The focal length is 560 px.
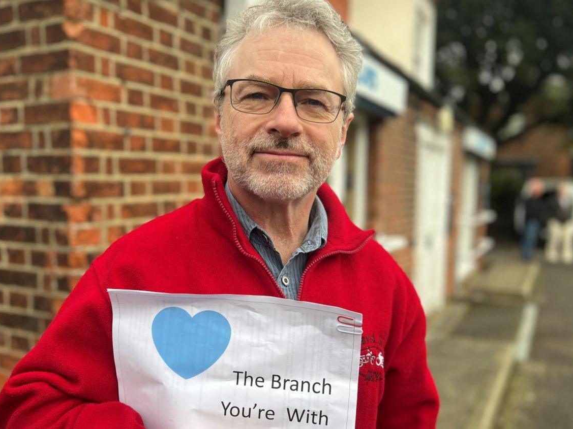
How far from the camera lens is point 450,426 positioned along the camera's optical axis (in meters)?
3.79

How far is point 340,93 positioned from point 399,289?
56 centimetres

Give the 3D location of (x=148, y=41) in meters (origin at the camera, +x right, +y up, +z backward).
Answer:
(-0.59, 0.74, -2.39)

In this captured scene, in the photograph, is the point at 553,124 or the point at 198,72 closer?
the point at 198,72

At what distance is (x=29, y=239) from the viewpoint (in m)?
2.19

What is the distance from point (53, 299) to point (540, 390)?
4.62 m

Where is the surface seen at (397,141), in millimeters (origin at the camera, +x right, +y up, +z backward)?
(1111, 729, -5707)

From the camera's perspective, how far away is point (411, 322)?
5.20 feet

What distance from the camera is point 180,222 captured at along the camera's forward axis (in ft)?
4.72

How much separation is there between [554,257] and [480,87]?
22.9 ft

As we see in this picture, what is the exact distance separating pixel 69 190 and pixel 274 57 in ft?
3.54

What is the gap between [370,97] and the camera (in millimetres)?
4073

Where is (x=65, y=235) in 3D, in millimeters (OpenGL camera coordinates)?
(-841, -79, -2094)

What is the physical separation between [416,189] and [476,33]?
13.6m

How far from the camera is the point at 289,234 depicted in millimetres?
1537

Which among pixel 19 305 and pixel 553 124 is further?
pixel 553 124

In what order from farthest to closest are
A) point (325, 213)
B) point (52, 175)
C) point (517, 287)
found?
point (517, 287)
point (52, 175)
point (325, 213)

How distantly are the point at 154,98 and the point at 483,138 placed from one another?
9845mm

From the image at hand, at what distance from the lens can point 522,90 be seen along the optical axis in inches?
752

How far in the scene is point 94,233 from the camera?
2.16 metres

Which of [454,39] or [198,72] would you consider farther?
[454,39]

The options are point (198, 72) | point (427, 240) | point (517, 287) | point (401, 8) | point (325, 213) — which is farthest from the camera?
point (517, 287)

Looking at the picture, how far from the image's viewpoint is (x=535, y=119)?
2030 centimetres
